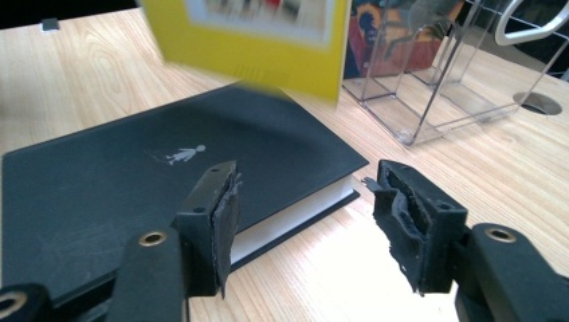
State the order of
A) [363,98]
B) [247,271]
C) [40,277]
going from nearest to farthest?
[40,277] < [247,271] < [363,98]

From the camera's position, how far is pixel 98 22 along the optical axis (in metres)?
0.47

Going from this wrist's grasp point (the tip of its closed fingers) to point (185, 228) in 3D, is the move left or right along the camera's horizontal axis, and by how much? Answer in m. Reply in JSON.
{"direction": "left", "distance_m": 0.032}

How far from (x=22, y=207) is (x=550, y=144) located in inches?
16.87

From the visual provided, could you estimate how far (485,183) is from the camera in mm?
244

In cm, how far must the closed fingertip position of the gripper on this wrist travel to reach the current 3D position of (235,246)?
8.9

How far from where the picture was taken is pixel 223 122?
0.763 ft

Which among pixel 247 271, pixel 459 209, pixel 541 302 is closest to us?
pixel 541 302

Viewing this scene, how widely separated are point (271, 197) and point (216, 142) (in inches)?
2.57

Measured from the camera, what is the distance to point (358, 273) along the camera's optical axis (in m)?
0.19

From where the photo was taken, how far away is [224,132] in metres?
0.23

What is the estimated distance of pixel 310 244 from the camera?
200mm

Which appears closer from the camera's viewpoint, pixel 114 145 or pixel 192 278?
pixel 192 278

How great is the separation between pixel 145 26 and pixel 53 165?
0.35 m

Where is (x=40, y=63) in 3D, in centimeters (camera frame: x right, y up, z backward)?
(-30.7, 12.3, -36.6)

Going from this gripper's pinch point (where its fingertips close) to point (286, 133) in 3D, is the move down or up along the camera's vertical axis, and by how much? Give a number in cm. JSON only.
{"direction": "up", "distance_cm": 2.8}

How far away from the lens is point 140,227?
0.16 meters

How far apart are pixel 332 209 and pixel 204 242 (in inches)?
6.30

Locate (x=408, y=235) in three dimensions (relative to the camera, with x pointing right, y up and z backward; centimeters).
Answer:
(3.3, -2.0, -7.7)

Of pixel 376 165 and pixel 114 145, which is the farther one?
pixel 376 165

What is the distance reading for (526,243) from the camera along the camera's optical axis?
0.06 metres

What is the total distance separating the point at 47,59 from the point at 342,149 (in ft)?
1.32

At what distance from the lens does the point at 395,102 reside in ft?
1.06

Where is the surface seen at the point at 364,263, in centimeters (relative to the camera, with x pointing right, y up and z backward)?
(5.3, -6.8, -19.2)

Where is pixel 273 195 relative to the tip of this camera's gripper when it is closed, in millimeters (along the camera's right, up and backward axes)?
(-16, -15, -70)

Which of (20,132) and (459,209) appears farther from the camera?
(20,132)

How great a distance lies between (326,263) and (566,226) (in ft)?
0.60
